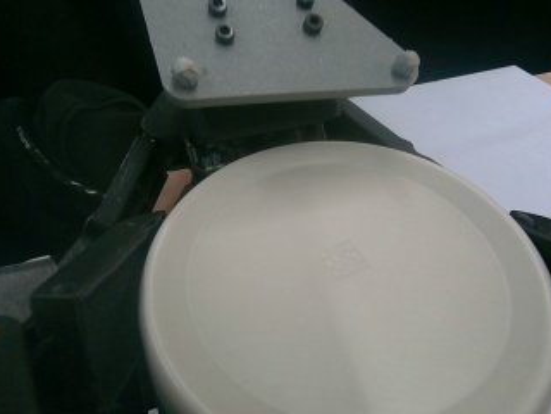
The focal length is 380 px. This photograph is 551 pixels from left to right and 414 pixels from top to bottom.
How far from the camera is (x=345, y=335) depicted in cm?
6.4

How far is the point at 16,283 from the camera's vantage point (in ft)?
4.447

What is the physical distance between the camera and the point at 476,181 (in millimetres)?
349

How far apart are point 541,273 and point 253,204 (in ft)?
0.198

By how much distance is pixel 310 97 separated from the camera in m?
0.091

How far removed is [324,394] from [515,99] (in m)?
0.519

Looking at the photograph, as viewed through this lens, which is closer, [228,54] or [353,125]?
[228,54]

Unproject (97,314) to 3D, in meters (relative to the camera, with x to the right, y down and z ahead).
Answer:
(-0.030, 0.018, 0.064)

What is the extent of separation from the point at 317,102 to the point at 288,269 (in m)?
0.066

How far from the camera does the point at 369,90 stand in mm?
91

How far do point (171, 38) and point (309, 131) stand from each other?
0.197ft

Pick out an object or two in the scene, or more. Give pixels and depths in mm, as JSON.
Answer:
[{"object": "lid", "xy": [350, 285], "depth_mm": 71}]

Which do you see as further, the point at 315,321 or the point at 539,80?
the point at 539,80

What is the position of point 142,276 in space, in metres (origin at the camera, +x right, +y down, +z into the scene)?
(-0.025, 0.013, 0.074)

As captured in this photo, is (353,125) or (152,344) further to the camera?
(353,125)

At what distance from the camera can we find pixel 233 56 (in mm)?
87

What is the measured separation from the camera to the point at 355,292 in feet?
0.228

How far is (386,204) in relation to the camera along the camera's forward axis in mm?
84
